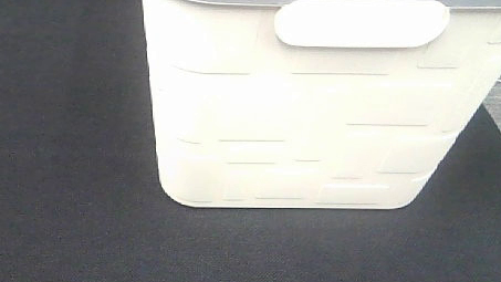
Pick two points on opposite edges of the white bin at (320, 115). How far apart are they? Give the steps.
Real size ≈ 21.4 cm
Edges: (150, 90), (490, 90)
Apparent size = 490 - 150 = 340 px
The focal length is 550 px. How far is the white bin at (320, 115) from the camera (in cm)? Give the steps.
Depth = focal length * real size / apparent size = 550 * 21.4 / 340 = 34.6 cm
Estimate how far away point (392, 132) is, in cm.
37.7
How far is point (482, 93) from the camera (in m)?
0.349
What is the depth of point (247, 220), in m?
0.442
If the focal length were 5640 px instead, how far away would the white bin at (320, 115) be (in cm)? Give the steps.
Depth = focal length * real size / apparent size = 5640 * 21.4 / 340 = 355.0 cm
